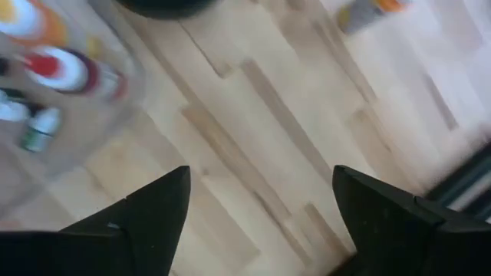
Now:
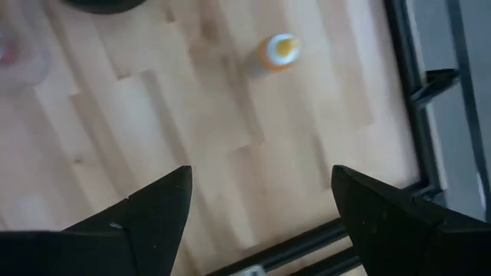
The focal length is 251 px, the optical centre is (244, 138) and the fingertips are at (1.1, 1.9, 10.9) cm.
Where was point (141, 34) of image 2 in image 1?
[230, 24]
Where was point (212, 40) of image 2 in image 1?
[299, 9]
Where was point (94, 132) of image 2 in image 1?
[213, 139]
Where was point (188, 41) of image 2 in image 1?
[276, 19]
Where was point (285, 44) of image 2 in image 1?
out of view
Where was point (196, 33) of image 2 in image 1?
[283, 7]
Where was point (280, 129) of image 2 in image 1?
[390, 81]
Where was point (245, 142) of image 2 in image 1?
[359, 104]
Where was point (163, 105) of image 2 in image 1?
[271, 90]
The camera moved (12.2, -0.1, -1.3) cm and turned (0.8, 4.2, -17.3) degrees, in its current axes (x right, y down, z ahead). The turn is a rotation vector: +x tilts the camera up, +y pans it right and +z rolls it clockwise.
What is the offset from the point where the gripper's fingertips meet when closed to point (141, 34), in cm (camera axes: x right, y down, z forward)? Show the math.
In image 1: (230, 24)
Lens distortion: small
With the camera's turn undone = (230, 24) rotated by (-0.8, -4.2, 17.3) degrees = (246, 26)
Parallax in x = 246 - 141 = 105 px
Pixels from centre = 246 - 244 = 2 px
Depth = (focal length * move right - pixels from centre * move ahead) / parallax = (251 * 12.2 - 2 * (-1.3)) / 105 = (3062.2 - (-2.6)) / 105 = 3064.8 / 105 = 29.2 cm
Right of the camera: about -12.0 cm
Down from the camera: about -12.2 cm
Offset = (right, down, depth) - fingertips = (-12.0, -12.2, 29.2) - (1.1, 1.9, 10.9) = (-13.1, -14.1, 18.3) cm
Is that point where the fingertips would close? no
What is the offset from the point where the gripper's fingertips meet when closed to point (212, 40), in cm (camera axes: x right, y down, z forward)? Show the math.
In image 1: (299, 9)
Lens distortion: small
With the camera's turn undone = (299, 9) rotated by (-0.8, -4.2, 17.3) degrees = (314, 35)
Parallax in x = 314 - 212 = 102 px
Pixels from centre = 314 - 244 = 70 px
Depth = (focal length * move right - pixels from centre * move ahead) / parallax = (251 * 12.2 - 70 * (-1.3)) / 102 = (3062.2 - (-91)) / 102 = 3153.2 / 102 = 30.9 cm
Right of the camera = (x - centre x) * depth / focal length = (212 - 244) * 30.9 / 251 = -3.9 cm
Down from the camera = (y - centre y) * depth / focal length = (40 - 138) * 30.9 / 251 = -12.1 cm
Offset = (right, down, depth) - fingertips = (-3.9, -12.1, 30.9) - (1.1, 1.9, 10.9) = (-5.0, -14.0, 20.0) cm
Is that point where the fingertips would close? no
